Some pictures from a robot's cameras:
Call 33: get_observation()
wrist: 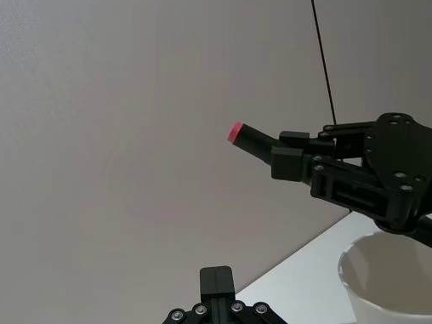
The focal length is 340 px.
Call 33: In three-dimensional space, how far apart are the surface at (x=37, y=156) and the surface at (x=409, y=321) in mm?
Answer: 287
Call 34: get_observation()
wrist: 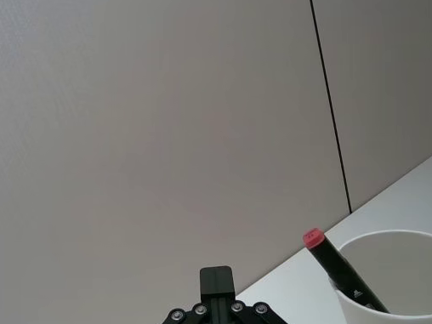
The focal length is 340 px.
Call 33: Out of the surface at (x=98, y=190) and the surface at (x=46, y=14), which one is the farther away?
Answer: surface at (x=98, y=190)
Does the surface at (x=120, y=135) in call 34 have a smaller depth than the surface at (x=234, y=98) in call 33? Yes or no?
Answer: Yes
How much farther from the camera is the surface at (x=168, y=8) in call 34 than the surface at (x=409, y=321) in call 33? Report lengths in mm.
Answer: 135
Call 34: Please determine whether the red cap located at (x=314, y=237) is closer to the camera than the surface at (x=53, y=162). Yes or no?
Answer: Yes
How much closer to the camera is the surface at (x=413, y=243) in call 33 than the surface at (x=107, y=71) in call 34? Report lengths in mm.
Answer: 53
